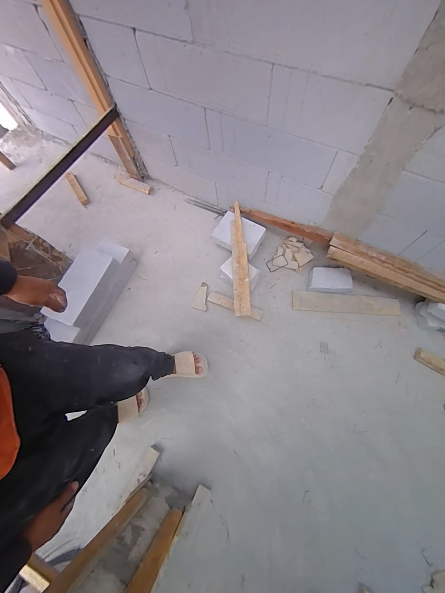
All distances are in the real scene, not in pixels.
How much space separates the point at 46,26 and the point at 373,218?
186.4 centimetres

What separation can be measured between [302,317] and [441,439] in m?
0.860

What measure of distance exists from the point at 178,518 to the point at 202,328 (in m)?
0.770

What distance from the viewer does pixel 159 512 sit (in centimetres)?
85.0

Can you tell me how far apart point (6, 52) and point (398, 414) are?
3175mm

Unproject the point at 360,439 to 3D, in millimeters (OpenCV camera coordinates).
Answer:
(658, 674, 1084)

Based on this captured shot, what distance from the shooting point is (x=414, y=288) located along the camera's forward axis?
1.028 m

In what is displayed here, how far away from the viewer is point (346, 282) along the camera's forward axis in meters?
1.251

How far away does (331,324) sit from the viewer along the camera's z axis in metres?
1.228

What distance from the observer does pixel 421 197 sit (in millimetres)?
816

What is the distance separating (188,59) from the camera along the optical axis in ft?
2.835

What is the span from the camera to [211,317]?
131.6 centimetres

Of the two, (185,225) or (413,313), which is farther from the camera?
(185,225)

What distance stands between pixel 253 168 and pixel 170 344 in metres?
1.048

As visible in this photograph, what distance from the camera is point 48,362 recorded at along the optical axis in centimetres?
50.2

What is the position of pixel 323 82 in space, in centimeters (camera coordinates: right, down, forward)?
(32.4, -68.9, 69.3)

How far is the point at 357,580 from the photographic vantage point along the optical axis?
0.912 metres

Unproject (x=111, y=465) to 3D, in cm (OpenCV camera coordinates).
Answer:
(-50.9, 77.3, 108.9)

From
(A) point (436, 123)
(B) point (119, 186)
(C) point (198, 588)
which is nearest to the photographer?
(A) point (436, 123)

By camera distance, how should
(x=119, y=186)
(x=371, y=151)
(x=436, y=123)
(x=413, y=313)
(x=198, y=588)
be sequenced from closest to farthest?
(x=436, y=123) < (x=371, y=151) < (x=198, y=588) < (x=413, y=313) < (x=119, y=186)

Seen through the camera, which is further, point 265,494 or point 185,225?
point 185,225

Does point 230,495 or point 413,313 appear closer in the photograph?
point 230,495

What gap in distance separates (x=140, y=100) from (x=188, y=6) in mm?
574
